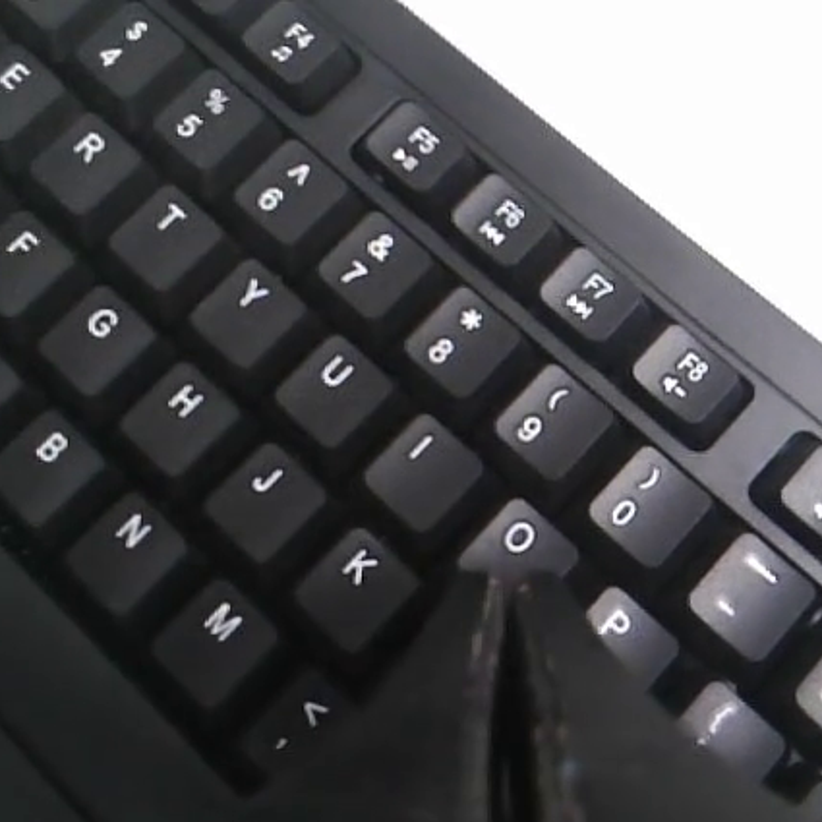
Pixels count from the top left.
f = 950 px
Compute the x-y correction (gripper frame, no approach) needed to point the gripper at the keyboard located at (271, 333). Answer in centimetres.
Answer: left 3.6cm; up 3.5cm
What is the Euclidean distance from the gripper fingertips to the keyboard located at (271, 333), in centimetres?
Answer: 6.7cm
